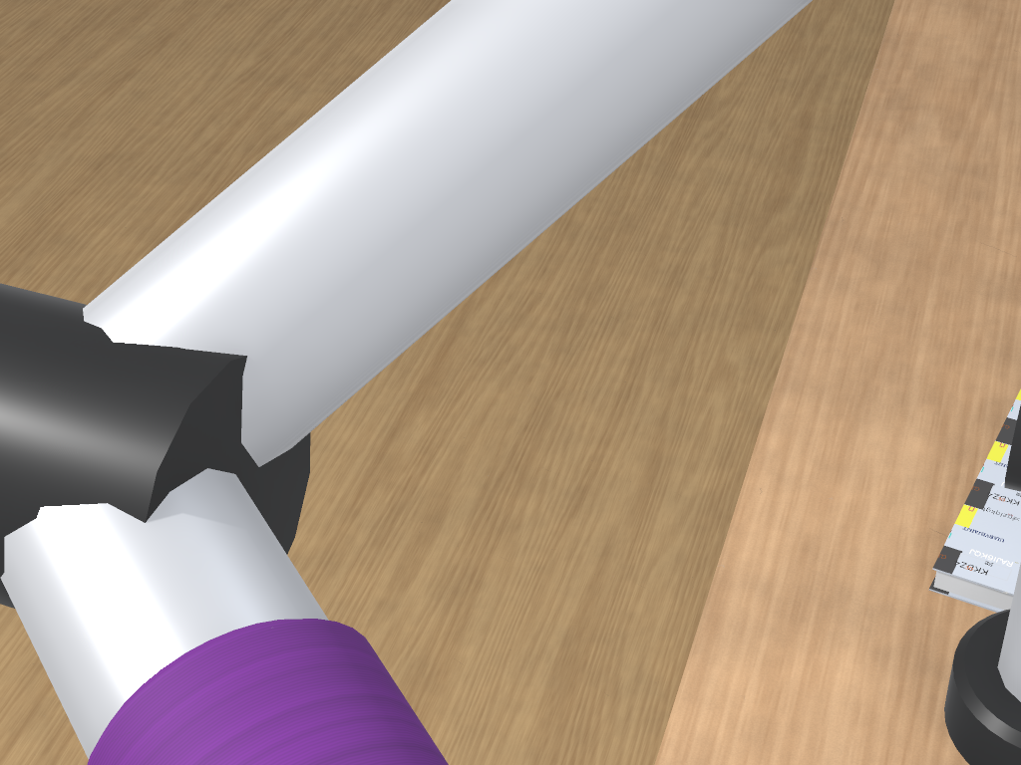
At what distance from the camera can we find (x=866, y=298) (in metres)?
0.945

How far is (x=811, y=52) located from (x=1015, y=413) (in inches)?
86.80

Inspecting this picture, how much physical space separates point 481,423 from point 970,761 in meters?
1.492

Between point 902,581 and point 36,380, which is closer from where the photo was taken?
point 36,380

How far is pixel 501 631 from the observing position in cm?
185.8

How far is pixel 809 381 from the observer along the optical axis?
88.6cm

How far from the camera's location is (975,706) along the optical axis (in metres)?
0.664

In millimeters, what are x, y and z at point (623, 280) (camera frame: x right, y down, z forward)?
(163, -147, 2396)

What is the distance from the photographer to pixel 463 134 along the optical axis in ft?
1.065

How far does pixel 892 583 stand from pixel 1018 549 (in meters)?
0.059

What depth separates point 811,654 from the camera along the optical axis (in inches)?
28.82

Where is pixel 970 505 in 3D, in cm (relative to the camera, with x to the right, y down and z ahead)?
(21.7, 5.8, 78.5)

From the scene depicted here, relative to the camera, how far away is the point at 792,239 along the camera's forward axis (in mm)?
2468

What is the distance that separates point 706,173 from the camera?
2.623m

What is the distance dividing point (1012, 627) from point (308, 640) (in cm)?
44.4

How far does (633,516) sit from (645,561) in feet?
0.256

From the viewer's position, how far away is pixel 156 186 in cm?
264.1

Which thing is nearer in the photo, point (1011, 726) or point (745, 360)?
point (1011, 726)

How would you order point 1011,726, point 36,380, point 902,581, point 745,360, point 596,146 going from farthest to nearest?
1. point 745,360
2. point 902,581
3. point 1011,726
4. point 596,146
5. point 36,380

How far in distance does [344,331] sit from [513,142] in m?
0.050

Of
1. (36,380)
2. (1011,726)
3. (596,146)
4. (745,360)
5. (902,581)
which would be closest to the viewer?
(36,380)

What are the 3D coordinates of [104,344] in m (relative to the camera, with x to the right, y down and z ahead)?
(-0.078, -0.007, 0.320)

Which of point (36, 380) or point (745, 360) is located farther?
point (745, 360)
